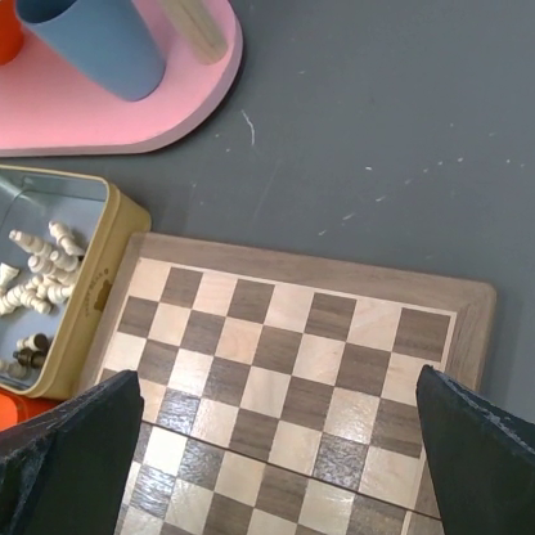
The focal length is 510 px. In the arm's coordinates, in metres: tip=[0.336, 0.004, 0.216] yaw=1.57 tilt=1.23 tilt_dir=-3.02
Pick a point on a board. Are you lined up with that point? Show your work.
Board: pixel (281, 498)
Where the gripper would land if lowered vertically: (379, 436)
Offset right in the image ≈ -0.064 m
Offset up in the image ≈ -0.036 m
Image right, in the arm's axes = (cos(yaw), sin(yaw)) = (cos(1.57), sin(1.57)) = (0.001, 1.000)
Image up, in the arm's axes = (-sin(yaw), cos(yaw)) = (-1.000, 0.001)
Move = offset right × image right + offset up × image up = -0.064 × (0.001, 1.000) + (-0.036) × (-1.000, 0.001) = (0.036, -0.064) m
Goal = tip + move = (0.336, 0.004) + (0.036, -0.064) = (0.372, -0.060) m
Length of the move = √(0.036² + (-0.064)²) = 0.073 m
Lined up (within 0.02 m)? 0.073 ≥ 0.02, so no
